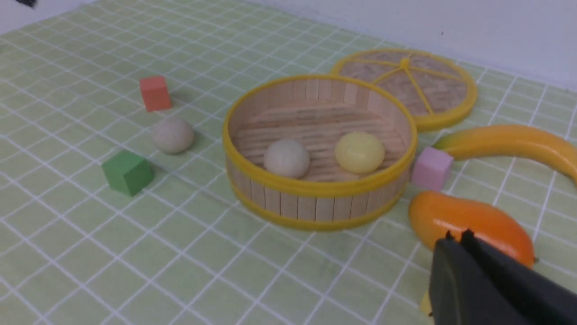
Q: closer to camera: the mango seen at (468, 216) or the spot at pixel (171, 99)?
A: The mango seen at (468, 216).
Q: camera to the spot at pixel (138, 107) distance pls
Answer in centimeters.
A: Around 60 cm.
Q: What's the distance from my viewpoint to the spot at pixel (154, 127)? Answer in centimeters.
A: Around 52 cm.
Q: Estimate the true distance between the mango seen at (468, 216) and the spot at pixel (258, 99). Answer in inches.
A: Around 11 in.
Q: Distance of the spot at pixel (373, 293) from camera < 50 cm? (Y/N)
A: Y.
